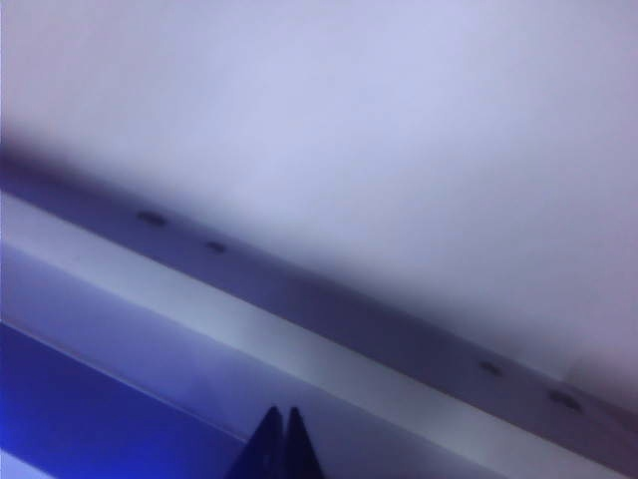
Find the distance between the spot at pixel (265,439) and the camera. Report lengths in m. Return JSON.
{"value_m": 0.084}

